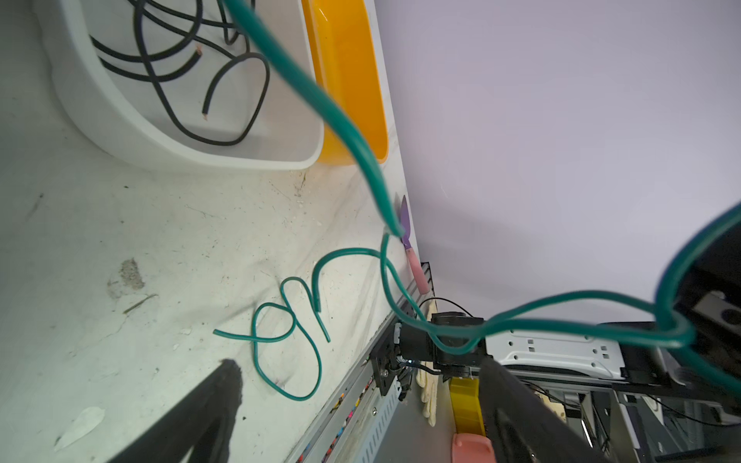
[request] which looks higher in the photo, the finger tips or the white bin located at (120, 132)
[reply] In the photo, the white bin located at (120, 132) appears higher than the finger tips.
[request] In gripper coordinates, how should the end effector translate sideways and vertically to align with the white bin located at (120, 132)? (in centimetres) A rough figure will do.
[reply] It's 11 cm to the left and 7 cm up.
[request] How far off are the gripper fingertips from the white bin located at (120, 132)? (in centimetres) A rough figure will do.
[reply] 15 cm.
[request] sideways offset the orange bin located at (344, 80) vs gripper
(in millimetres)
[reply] From here, 24 mm to the left.
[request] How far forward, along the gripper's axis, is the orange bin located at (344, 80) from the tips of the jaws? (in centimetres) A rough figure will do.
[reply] 40 cm ahead.
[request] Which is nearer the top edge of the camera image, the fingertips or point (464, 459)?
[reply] The fingertips are nearer the top of the camera image than point (464, 459).
